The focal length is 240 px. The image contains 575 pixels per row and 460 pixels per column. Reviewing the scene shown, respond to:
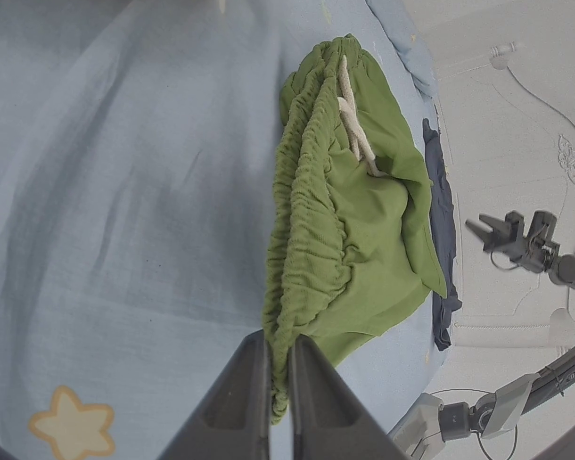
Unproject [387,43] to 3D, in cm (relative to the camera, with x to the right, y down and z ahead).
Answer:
(26.9, -48.1, 50.5)

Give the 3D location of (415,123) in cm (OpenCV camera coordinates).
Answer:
(34.0, -27.4, 56.2)

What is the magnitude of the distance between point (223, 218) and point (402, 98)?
565 mm

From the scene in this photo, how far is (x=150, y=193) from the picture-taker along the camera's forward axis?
9.5 cm

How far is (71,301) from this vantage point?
69 mm

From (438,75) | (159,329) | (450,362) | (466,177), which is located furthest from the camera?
(438,75)

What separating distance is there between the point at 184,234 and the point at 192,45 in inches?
4.17

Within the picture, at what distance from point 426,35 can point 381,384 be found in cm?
198.3

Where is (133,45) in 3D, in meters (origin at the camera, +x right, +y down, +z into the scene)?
(-0.073, -0.087, 0.083)

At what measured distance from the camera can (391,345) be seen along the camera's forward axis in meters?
0.297

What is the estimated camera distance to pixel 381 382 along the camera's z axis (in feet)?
0.890

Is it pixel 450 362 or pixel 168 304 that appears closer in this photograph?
pixel 168 304

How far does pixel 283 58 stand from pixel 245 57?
0.149 feet

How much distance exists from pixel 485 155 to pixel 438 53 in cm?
84.7

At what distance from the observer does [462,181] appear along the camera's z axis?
907 millimetres

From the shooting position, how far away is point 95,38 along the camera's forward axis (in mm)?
69

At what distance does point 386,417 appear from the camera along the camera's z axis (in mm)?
291

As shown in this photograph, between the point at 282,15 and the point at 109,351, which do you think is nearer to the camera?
the point at 109,351

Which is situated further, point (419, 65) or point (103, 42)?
point (419, 65)

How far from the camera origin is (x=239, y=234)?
5.14 inches

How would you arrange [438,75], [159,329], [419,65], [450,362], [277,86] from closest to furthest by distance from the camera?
1. [159,329]
2. [277,86]
3. [419,65]
4. [450,362]
5. [438,75]

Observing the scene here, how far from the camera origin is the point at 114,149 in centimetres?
8.3

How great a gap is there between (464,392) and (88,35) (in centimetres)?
117.9
